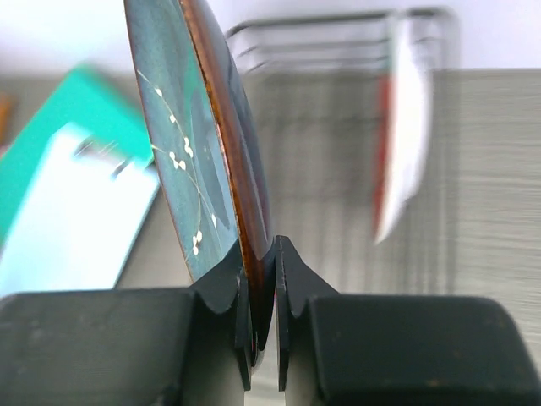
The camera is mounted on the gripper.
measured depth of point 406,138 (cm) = 23.9
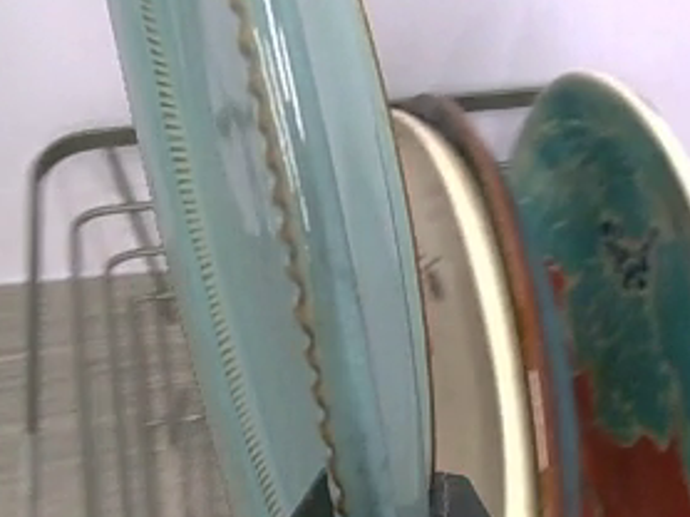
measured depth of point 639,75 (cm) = 41.2
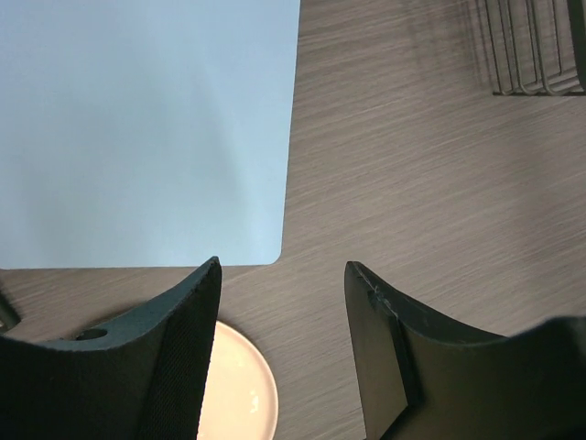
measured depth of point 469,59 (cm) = 34.1
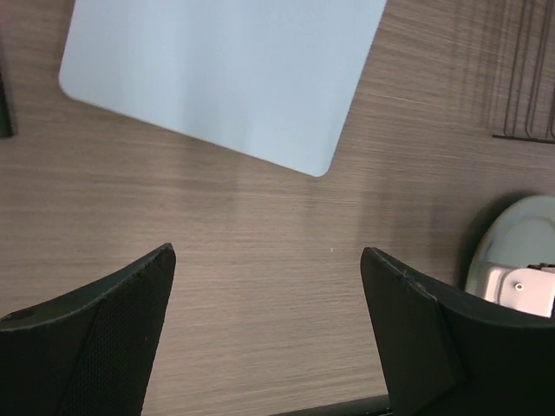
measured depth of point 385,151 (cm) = 34.4
